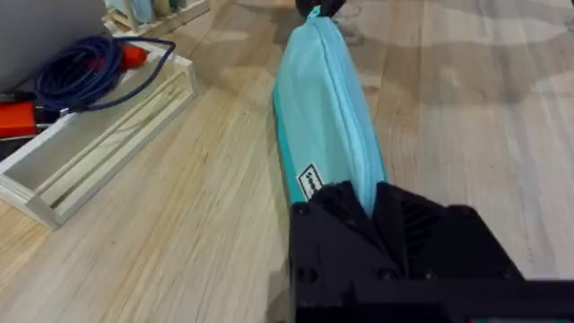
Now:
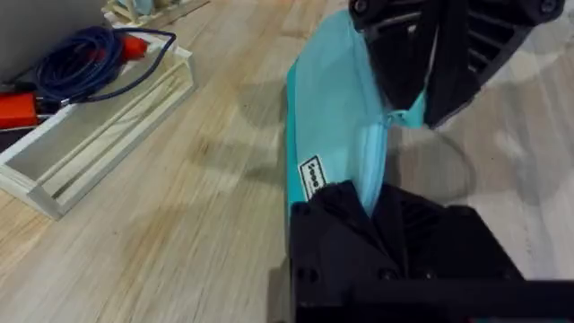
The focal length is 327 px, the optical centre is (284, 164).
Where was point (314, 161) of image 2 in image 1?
[310, 170]
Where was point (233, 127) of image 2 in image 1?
[233, 135]
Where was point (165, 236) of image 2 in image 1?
[164, 245]
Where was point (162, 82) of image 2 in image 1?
[162, 90]
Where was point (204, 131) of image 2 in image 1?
[204, 139]
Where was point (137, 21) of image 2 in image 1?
[137, 29]
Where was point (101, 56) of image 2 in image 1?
[101, 65]
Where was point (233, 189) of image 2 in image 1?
[233, 198]
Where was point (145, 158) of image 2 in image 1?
[144, 166]
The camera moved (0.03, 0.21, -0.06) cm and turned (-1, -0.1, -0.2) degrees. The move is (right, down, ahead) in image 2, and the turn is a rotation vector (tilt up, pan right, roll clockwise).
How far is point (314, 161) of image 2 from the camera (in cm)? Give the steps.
Match in image 1: (310, 170)
Lens distortion: small
Corrected for the turn = (310, 170) rotated by (1, 0.1, 0.2) degrees = (311, 164)
Disparity in x = 311 - 314 = -3 px, too small to triangulate
Estimated depth: about 21.4 cm
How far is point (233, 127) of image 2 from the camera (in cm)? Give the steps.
Match in image 1: (233, 135)
Lens distortion: small
Corrected for the turn = (233, 135) rotated by (1, 0.1, 0.2) degrees = (234, 129)
Disparity in y = 129 - 127 = 2 px, too small to triangulate
Estimated depth: about 31.8 cm
